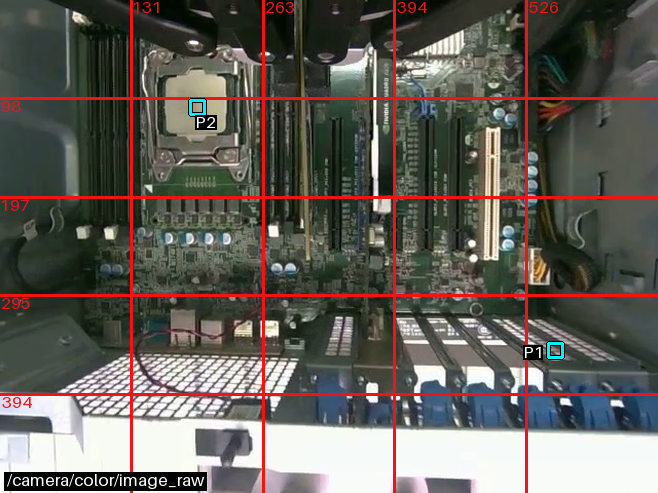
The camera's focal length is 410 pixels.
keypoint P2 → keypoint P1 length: 261 millimetres
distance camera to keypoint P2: 279 millimetres
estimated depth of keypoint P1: 196 millimetres
